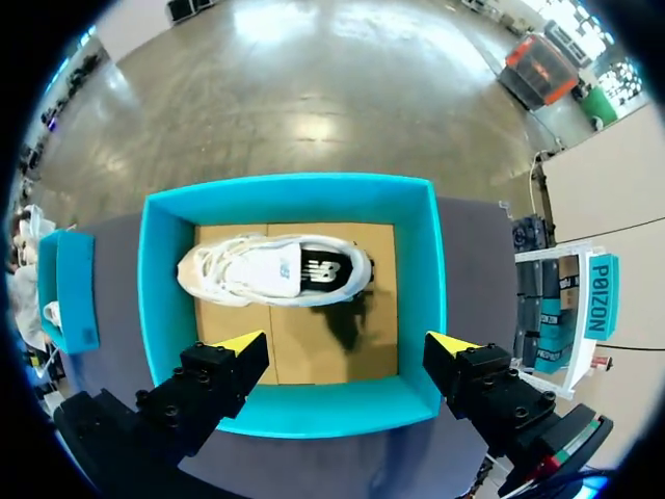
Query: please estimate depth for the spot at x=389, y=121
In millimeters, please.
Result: 1315 mm
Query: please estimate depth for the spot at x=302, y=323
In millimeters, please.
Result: 332 mm
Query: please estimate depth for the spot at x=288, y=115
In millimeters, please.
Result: 1221 mm
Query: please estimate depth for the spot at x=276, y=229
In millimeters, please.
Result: 343 mm
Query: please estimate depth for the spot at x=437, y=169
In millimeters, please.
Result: 1312 mm
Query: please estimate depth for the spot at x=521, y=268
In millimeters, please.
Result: 1071 mm
